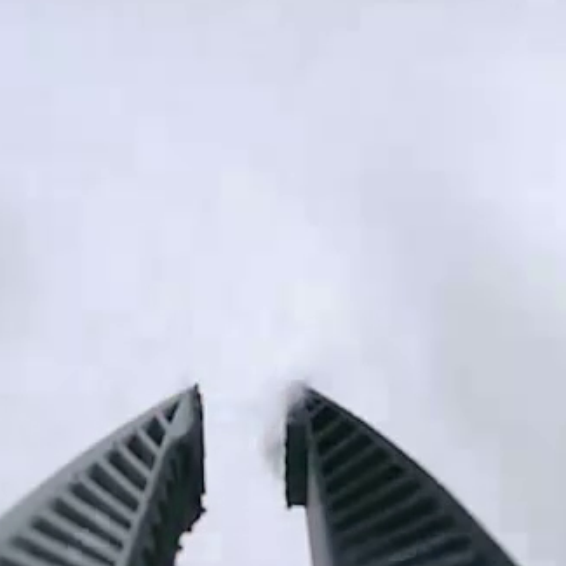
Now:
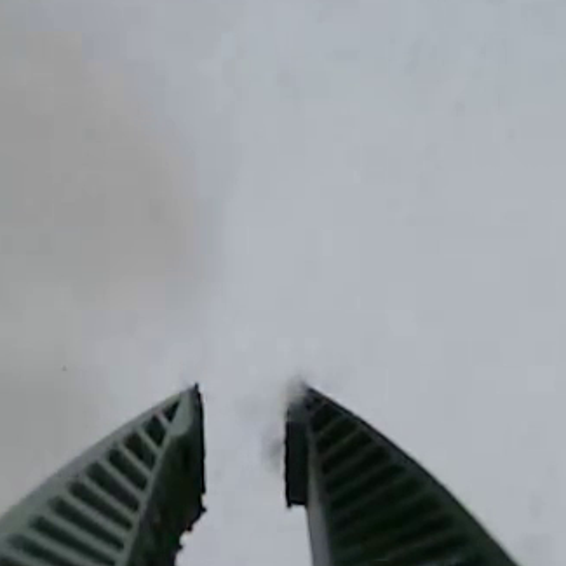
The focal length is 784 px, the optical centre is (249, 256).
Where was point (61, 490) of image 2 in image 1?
on the gripper
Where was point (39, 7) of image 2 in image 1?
out of view
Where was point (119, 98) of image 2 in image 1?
out of view
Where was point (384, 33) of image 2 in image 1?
out of view
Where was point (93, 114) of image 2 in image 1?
out of view
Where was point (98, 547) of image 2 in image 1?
on the gripper
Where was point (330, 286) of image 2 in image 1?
out of view
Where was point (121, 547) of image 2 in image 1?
on the gripper
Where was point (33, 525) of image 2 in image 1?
on the gripper
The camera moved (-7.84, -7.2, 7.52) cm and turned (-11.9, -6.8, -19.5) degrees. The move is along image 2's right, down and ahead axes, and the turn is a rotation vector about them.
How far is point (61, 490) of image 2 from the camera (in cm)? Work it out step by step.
Match in image 1: it moves with the camera, so can't triangulate
Depth by eye: about 10.2 cm
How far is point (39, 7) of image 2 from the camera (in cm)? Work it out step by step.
Match in image 1: out of view, so can't triangulate
Depth by eye: about 16.8 cm
